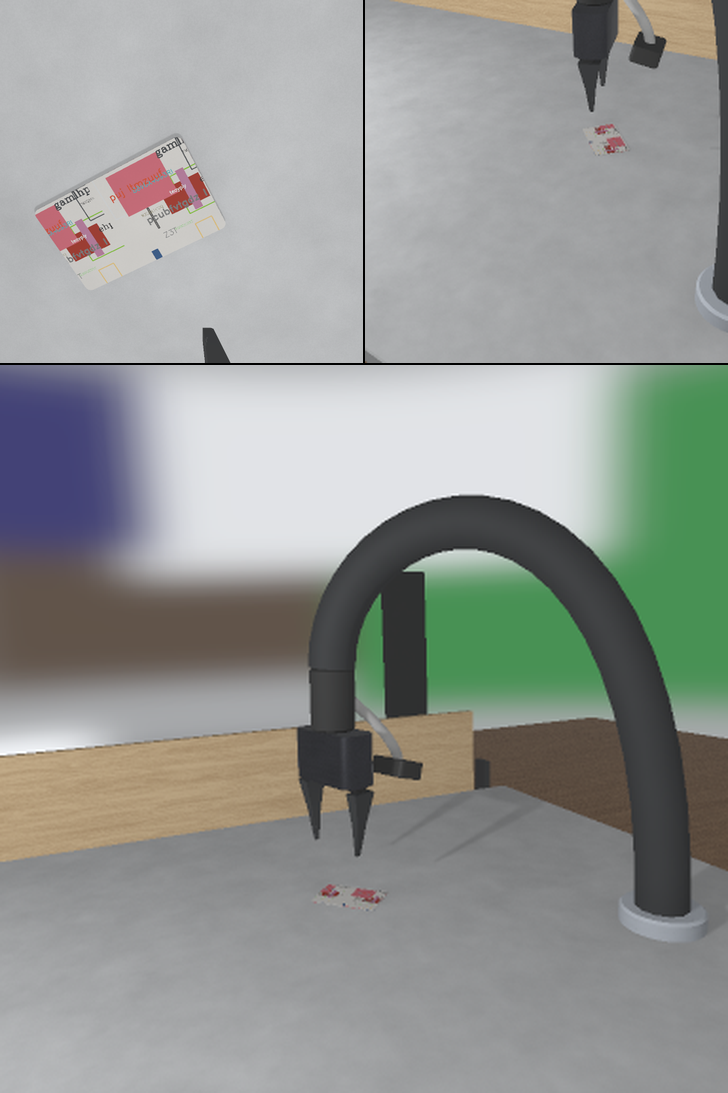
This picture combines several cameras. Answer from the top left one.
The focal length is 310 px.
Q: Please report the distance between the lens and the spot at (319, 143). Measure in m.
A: Close to 0.151 m.
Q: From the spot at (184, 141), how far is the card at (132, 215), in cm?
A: 4.7 cm
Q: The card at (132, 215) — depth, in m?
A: It's 0.160 m away.
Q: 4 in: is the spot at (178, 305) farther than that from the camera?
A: yep
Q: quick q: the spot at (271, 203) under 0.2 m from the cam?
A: yep
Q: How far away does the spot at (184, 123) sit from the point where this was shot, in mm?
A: About 148 mm.
